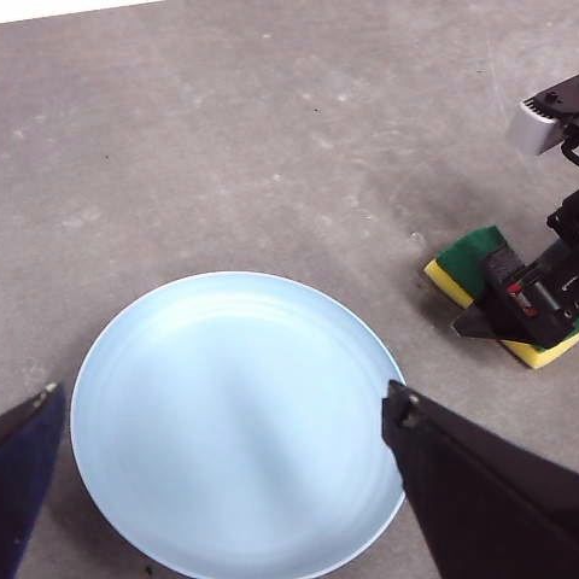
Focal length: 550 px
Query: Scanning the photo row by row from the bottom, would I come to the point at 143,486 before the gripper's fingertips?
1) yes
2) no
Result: 1
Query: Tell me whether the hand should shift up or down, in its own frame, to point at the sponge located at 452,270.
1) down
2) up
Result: 1
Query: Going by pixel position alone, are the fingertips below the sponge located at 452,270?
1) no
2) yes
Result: 2
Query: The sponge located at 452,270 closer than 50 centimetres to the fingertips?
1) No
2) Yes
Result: 2
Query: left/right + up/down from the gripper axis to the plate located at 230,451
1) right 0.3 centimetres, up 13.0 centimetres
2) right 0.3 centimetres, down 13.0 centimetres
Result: 2
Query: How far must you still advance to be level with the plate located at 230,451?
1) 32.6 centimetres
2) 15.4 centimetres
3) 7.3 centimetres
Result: 2
